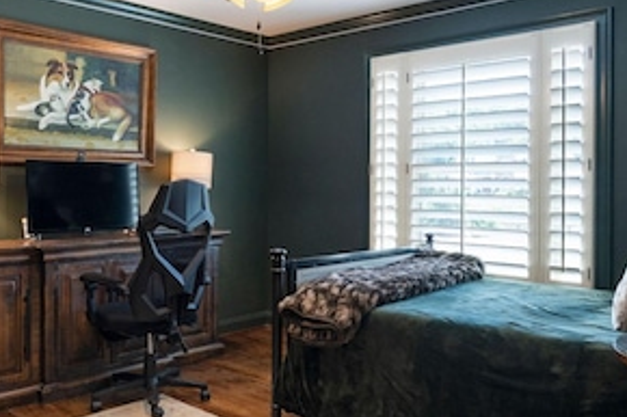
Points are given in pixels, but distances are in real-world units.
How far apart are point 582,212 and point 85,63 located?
11.2 feet

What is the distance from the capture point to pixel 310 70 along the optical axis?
512cm

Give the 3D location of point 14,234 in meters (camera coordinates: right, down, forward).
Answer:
(-1.95, 0.16, 3.88)

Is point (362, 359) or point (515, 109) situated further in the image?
point (515, 109)

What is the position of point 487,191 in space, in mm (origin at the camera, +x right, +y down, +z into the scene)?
(1159, -122, 4032)

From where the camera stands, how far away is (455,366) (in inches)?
95.8

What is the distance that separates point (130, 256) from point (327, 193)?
5.93 ft

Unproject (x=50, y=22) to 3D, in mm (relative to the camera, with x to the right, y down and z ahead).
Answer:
(-1766, -1254, 3963)

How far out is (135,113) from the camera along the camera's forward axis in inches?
175

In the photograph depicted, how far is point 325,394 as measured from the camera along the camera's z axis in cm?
290

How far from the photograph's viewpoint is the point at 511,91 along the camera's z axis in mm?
3903

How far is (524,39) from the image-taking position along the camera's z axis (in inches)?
152

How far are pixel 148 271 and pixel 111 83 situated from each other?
5.63 feet

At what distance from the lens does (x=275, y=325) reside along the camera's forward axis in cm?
308

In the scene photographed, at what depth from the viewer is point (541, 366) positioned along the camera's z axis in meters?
2.21

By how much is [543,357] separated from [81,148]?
10.7 feet

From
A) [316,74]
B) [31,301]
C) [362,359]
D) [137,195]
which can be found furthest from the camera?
[316,74]

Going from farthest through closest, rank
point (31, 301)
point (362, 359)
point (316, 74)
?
point (316, 74), point (31, 301), point (362, 359)

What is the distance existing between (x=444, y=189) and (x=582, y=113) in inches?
40.6

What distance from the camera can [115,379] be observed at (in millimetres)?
3690

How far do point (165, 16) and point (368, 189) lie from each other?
6.81ft

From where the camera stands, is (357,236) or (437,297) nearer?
(437,297)

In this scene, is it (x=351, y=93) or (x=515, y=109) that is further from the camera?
(x=351, y=93)
